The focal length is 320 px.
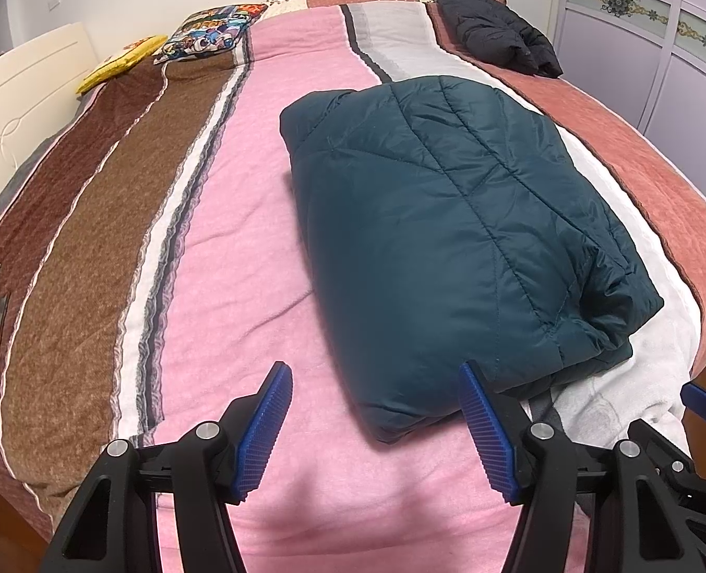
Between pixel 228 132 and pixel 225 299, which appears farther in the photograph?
pixel 228 132

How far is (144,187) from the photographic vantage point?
44.2 cm

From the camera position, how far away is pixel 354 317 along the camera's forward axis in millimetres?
201

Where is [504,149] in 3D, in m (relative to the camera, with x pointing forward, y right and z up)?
(0.182, 0.099, 0.091)

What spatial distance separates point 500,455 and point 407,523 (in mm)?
152

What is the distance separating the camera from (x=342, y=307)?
0.687ft

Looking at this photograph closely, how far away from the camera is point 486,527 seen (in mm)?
163

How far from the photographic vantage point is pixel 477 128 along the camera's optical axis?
0.611 ft

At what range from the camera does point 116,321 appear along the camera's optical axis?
28.3 cm

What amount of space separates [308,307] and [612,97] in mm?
1903

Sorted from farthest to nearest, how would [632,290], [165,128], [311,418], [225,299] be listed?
[165,128] → [225,299] → [311,418] → [632,290]

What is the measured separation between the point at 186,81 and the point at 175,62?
0.140 m

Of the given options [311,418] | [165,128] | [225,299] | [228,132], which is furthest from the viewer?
[165,128]

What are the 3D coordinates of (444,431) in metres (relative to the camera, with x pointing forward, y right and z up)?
(0.211, 0.065, -0.106)

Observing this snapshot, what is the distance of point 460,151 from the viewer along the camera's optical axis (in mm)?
187

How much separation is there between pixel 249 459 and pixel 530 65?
3.622 feet

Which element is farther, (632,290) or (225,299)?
(225,299)

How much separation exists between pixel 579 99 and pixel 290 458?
3.464ft

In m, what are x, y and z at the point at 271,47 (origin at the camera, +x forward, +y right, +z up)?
(0.891, -0.304, 0.849)

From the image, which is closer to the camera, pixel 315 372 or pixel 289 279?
pixel 315 372

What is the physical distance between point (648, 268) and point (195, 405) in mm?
531

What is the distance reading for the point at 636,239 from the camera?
31.0cm

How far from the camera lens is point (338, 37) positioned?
91.4cm
